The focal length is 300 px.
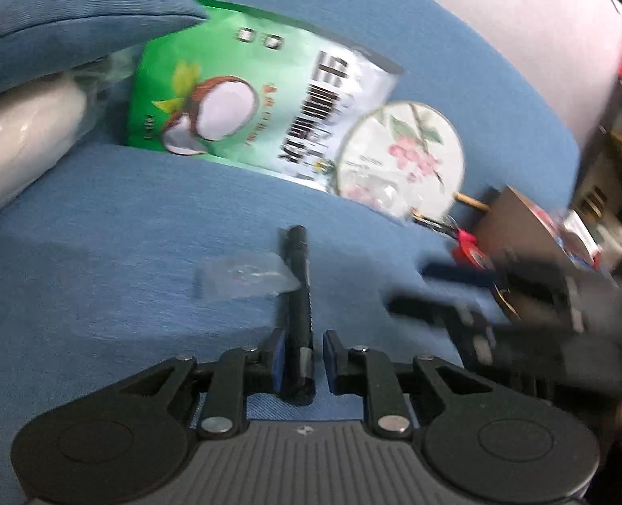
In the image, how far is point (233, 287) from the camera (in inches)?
7.21

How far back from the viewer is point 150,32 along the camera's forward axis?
125 millimetres

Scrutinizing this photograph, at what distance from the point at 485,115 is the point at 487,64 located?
0.09m

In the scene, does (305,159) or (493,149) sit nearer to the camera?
(305,159)

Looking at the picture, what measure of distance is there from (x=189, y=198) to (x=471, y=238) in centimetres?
42.7

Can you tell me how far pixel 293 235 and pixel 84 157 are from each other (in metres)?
0.22

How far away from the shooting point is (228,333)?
0.510 ft

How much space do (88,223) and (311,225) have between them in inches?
7.63

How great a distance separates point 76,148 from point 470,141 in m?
0.51

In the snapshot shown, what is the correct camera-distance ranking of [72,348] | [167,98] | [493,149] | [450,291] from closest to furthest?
[72,348], [167,98], [450,291], [493,149]

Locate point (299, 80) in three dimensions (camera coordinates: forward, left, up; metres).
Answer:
(0.291, 0.011, 0.189)

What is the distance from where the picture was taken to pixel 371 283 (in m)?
0.25

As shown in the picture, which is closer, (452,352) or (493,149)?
(452,352)

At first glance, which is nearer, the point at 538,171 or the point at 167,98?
the point at 167,98

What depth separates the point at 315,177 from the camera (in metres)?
0.37

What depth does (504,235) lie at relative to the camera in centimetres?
40.1

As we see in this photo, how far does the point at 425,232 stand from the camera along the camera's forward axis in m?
0.40

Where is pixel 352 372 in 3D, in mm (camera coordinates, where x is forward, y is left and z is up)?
(91, -14, -39)

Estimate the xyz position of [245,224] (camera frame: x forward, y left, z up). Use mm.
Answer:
(240, 53, 23)

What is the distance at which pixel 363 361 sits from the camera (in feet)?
0.30

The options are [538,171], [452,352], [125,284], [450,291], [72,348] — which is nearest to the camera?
[72,348]

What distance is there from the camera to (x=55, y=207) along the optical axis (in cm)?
16.0

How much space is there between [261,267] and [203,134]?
0.18m
